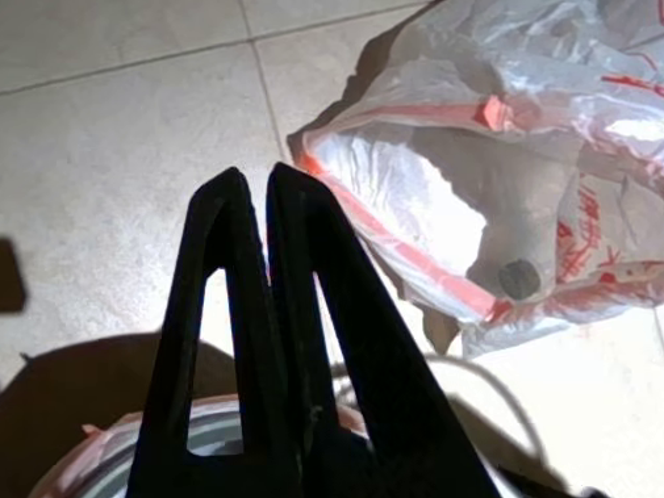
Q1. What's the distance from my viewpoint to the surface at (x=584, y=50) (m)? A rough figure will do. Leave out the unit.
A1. 0.59

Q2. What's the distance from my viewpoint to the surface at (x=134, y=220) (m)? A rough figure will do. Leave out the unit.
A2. 0.69

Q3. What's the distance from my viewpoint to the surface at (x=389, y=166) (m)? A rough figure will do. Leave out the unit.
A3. 0.72

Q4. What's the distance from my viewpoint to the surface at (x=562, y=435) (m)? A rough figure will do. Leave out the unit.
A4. 0.77

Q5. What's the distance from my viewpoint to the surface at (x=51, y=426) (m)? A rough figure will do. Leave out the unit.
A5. 0.66

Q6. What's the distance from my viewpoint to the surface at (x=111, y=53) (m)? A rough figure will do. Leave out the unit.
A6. 0.69

